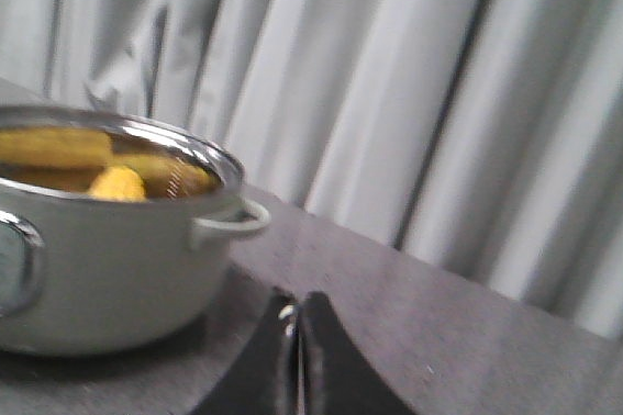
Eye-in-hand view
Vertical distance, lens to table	10.5 in.
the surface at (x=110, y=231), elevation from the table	4.5 in.
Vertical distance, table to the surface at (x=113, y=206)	5.1 in.
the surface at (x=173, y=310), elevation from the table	1.9 in.
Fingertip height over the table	8.1 in.
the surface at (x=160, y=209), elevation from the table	5.1 in.
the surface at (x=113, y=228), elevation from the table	4.6 in.
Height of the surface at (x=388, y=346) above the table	0.0 in.
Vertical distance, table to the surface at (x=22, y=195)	5.0 in.
